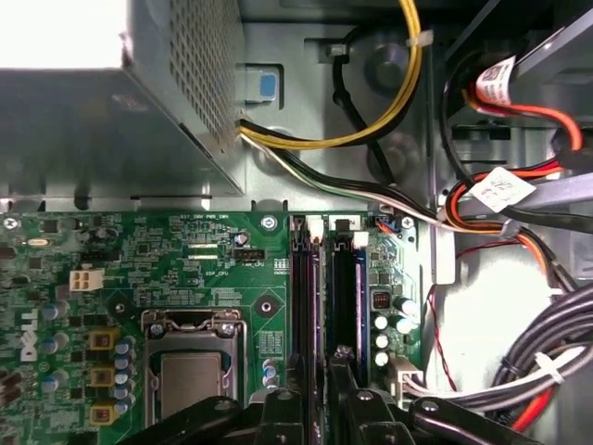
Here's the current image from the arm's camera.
At what distance from the camera does the green motherboard @ (140, 260) appear (mm)? 190 millimeters.
From where the camera is, is the point @ (357, 288) the more distant one compared to point (459, 419)? Yep.
What is the depth value of point (113, 209) (mm)? 194 millimeters.
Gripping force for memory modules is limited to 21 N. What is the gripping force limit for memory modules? The gripping force limit for memory modules is 21 N.
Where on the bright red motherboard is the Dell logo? The board is green; the logo is at its left side.
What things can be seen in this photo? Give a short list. Motherboard, processor, memory modules, metal power supply, cables, computer case, black gripper
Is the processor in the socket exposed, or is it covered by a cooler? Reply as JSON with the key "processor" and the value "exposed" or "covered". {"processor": "exposed"}
